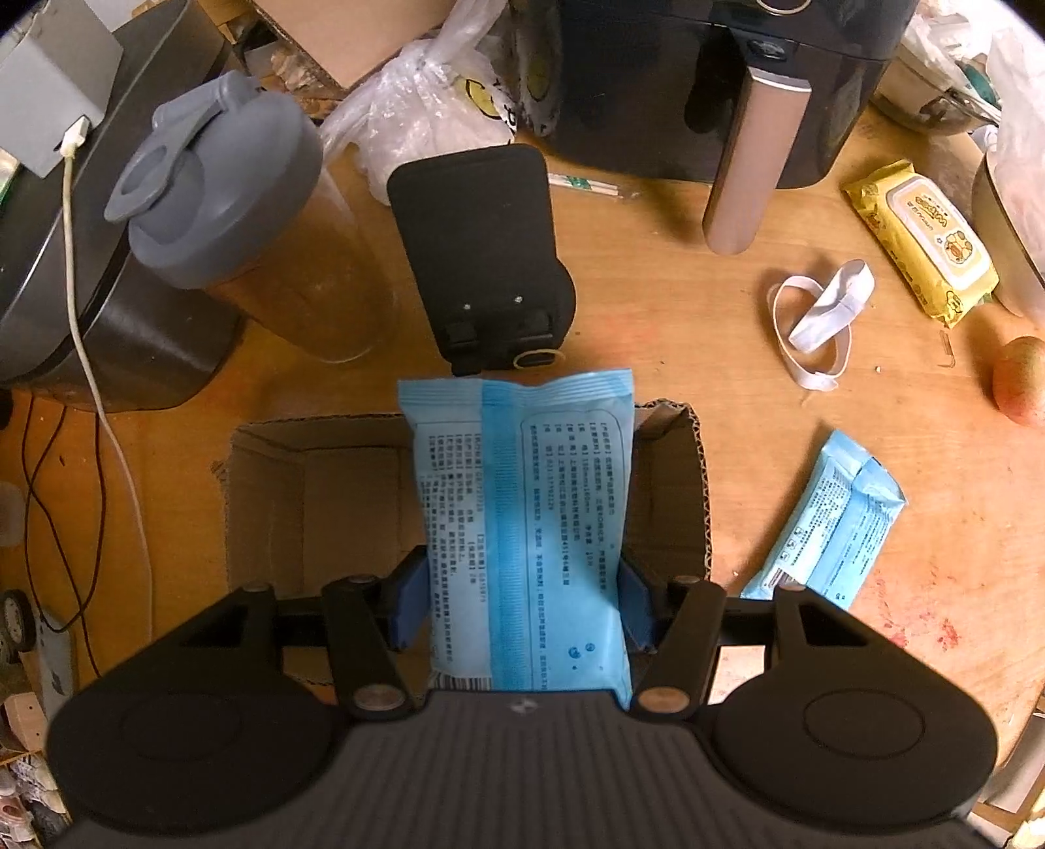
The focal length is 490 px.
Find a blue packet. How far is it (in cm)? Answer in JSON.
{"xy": [524, 473], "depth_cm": 13.0}
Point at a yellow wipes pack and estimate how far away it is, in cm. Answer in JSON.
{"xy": [908, 216], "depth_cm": 25.2}
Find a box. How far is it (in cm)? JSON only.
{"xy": [321, 496], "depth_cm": 28.2}
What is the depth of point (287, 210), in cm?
14.8
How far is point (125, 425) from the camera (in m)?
0.311
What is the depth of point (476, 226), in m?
0.190
